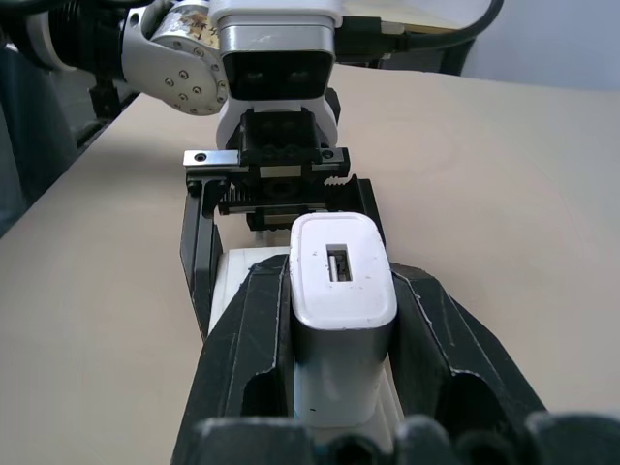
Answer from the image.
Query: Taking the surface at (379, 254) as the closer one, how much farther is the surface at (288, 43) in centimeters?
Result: 3.9cm, approximately.
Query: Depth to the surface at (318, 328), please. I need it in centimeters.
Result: Roughly 7.3cm from the viewpoint.
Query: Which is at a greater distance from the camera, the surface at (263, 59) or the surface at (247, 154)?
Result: The surface at (247, 154) sits farther back.
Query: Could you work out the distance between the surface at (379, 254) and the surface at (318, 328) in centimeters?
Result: Best guess: 2.4cm.
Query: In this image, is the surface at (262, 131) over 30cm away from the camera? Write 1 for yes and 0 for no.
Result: 0
